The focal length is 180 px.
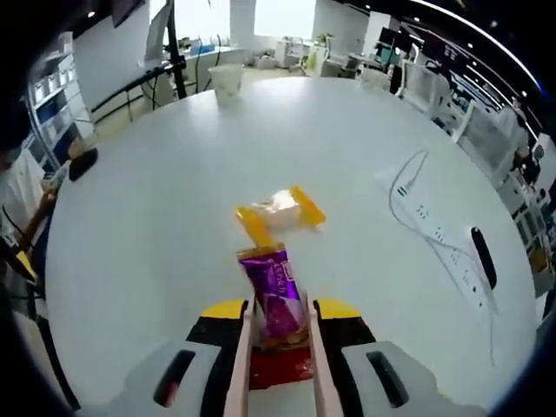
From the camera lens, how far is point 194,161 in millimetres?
226

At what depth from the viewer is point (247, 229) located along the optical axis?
0.546 ft

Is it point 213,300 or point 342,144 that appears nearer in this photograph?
point 213,300

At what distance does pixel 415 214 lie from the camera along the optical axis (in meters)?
0.202

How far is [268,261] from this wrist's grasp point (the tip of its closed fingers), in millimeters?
32

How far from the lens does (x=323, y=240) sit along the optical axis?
0.175 meters

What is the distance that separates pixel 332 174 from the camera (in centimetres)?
22.6

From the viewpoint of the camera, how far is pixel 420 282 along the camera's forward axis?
150 mm

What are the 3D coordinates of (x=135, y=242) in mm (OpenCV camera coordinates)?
(-159, 30, 155)

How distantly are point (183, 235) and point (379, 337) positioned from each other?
21.0 centimetres

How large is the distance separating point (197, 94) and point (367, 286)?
54.3cm

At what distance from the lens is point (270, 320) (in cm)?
11.7

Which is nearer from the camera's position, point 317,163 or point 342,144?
point 317,163

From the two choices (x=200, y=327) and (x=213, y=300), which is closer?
(x=200, y=327)

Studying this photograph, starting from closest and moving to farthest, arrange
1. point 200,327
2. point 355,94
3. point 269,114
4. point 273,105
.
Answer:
point 200,327, point 269,114, point 273,105, point 355,94

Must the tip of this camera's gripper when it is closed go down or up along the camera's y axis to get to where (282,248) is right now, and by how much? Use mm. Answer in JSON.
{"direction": "up", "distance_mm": 27}

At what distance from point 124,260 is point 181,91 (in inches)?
27.83

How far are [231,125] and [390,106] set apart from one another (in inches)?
20.13

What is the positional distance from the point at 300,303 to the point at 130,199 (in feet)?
0.779

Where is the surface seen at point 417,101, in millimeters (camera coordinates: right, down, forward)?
(1205, -1005, 1054)

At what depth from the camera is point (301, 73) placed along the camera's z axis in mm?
3030

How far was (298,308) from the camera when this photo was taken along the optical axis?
4.78 inches

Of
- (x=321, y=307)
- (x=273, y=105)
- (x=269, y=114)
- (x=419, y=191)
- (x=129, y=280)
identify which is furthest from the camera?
(x=273, y=105)

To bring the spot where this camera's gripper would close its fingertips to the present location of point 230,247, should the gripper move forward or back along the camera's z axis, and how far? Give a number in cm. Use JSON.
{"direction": "forward", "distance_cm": 3.7}

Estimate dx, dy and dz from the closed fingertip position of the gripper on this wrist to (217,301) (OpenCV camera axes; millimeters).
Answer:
(-64, 17, 8)

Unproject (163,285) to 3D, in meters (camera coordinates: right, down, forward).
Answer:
(-0.107, 0.065, 0.137)

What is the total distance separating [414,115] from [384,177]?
0.487 m
